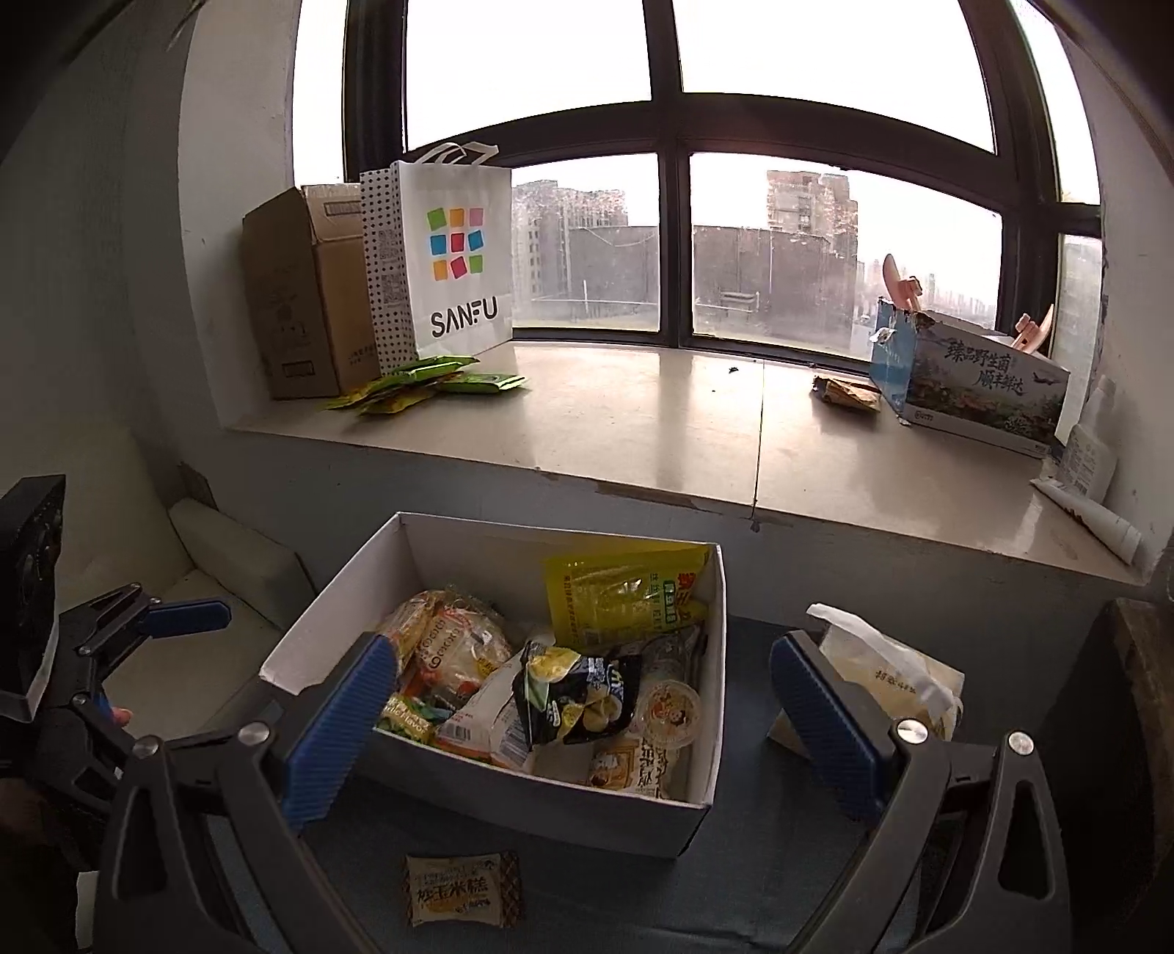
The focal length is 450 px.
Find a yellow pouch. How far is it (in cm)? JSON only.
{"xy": [623, 595], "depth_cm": 33.3}
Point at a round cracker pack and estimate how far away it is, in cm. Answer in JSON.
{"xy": [456, 646], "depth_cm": 33.8}
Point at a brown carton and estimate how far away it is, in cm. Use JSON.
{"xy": [301, 293], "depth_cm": 59.9}
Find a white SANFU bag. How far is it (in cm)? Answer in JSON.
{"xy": [456, 257], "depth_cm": 73.4}
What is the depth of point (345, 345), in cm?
67.3
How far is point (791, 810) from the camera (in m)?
0.249
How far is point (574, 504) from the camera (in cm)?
43.0
